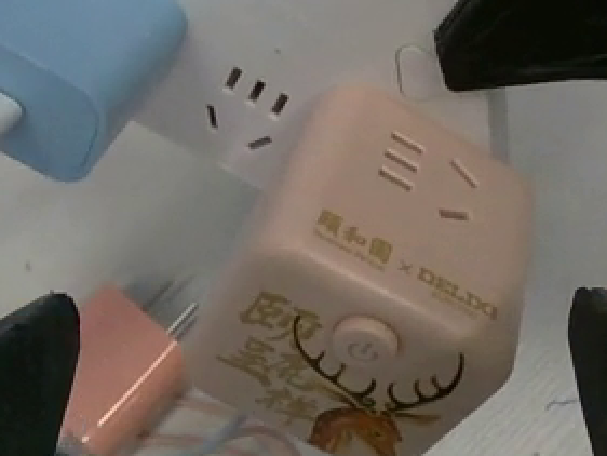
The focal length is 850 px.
- Give me the range from the camera to the spot at pixel (126, 152).
- 12.7 in
- is the camera less than 10 in away from the spot at pixel (238, 98)
Yes or no?
- Yes
- Please give distance of the spot at pixel (124, 355) from the spot at pixel (126, 152).
- 3.3 in
- Along the viewing direction, how far away is the spot at pixel (124, 355)?
- 10.9 in
- How far away from the viewer does the spot at pixel (126, 320) sit?
- 11.0 in
- Does the spot at pixel (528, 426) lie beyond 7 in of the camera? Yes or no?
- Yes
- Estimate how far from the lens the spot at pixel (279, 454) is.
- 11.9 in
- Can you tell how far the spot at pixel (135, 176) is from the camera?
- 12.6 in
